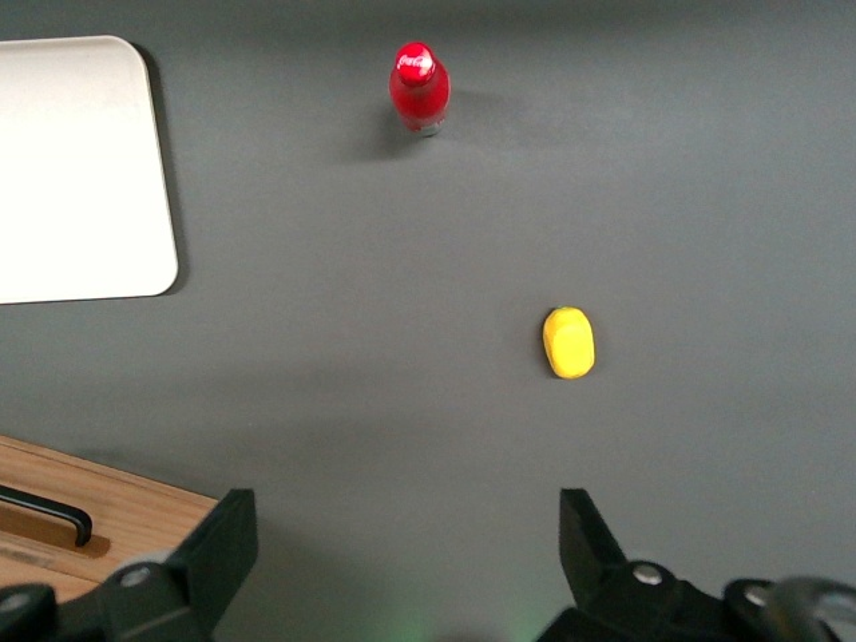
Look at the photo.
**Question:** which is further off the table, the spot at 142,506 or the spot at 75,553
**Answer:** The spot at 75,553 is higher.

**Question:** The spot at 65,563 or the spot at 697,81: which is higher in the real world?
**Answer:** The spot at 65,563 is higher.

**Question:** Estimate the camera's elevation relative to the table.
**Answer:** It's 570 millimeters up.

